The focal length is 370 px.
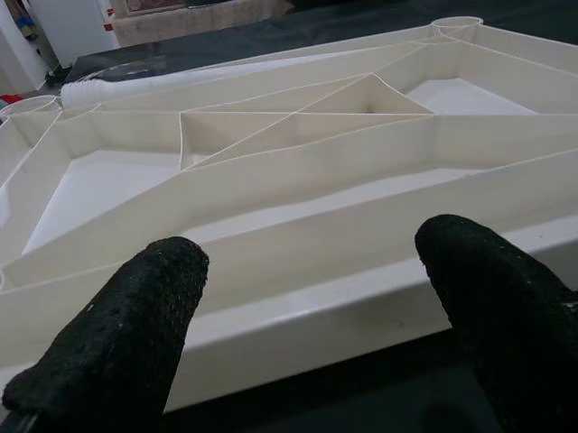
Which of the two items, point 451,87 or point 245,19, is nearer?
point 451,87

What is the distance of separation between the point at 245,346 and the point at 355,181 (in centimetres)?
11.9

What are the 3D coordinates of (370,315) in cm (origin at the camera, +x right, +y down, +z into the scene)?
(2.8, 3.5, 12.9)

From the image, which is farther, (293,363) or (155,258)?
(293,363)

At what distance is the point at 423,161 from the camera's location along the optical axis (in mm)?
213

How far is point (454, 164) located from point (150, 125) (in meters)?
0.219

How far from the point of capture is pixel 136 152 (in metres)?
0.295

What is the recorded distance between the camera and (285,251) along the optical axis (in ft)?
0.456

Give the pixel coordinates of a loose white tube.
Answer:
[181, 76]

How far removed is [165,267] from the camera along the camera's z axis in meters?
0.080

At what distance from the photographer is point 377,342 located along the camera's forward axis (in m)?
0.141

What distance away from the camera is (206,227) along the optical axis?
0.189m

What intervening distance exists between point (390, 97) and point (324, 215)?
0.153 m

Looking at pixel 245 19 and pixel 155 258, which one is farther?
pixel 245 19

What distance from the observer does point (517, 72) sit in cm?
26.9

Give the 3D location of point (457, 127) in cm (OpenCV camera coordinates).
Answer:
(9.1, -4.8, 20.0)

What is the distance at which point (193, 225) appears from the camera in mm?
193

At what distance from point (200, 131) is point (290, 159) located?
4.30 inches
